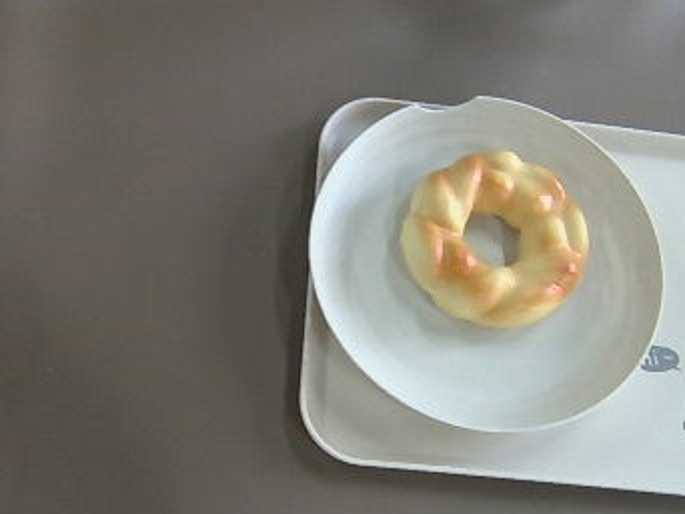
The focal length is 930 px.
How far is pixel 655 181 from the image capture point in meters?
0.59

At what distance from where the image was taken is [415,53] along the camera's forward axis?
59.5 centimetres

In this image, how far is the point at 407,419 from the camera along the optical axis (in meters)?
0.50

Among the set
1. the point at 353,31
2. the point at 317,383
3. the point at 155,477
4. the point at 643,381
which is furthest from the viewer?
the point at 353,31

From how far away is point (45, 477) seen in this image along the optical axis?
0.46 meters

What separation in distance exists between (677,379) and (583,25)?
23.6 cm

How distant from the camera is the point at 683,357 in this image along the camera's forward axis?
55.0 centimetres

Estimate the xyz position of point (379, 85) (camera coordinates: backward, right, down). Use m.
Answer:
(-0.582, 0.022, -0.104)

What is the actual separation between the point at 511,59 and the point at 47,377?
13.60 inches

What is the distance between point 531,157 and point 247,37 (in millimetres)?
185

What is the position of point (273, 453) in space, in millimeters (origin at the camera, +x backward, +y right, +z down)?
(-484, -36, 103)

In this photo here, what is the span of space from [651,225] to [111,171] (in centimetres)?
30.7

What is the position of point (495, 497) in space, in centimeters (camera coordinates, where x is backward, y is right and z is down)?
(-49.9, 8.1, 12.8)

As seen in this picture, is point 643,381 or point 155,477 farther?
point 643,381

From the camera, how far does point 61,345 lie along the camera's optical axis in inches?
19.07

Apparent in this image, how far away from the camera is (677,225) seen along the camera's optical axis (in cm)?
58.2

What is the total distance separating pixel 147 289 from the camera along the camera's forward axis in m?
0.51

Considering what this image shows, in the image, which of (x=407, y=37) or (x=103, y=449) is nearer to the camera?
(x=103, y=449)

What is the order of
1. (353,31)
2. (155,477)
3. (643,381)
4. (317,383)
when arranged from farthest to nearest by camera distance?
1. (353,31)
2. (643,381)
3. (317,383)
4. (155,477)

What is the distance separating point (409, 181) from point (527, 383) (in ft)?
0.44

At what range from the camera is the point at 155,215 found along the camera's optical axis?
52.2cm

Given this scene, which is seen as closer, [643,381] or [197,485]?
[197,485]

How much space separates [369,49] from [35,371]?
0.28m
